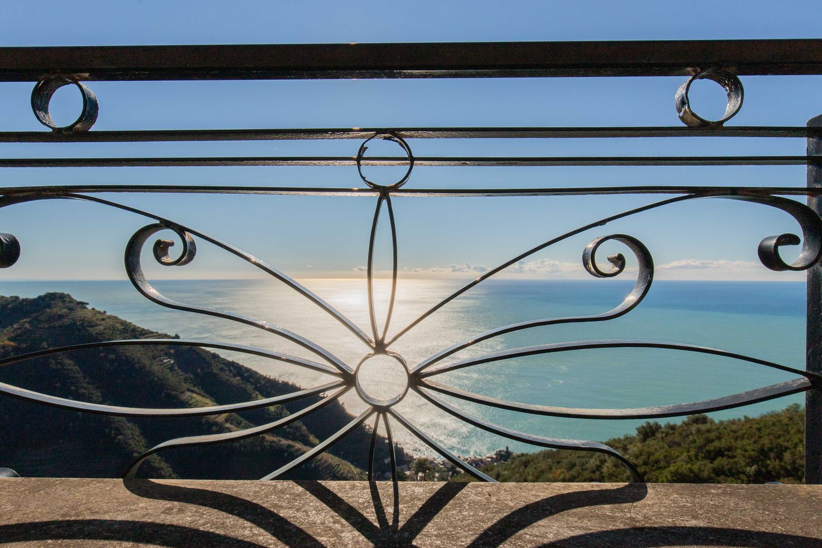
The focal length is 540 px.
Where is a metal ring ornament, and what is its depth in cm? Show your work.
Position in the image: (721, 81)
Edges: (677, 111), (740, 85)
Size in pixels = √((740 - 677)² + (111 - 85)²) = 68 px
Real size ≈ 9.6 cm
Distance = focal length × real size / size in pixels = 540 × 9.6 / 68 = 76.2 cm
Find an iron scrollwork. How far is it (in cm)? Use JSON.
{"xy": [382, 339], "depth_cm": 78.1}
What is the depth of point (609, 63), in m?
0.75
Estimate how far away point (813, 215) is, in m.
0.75
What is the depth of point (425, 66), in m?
0.75
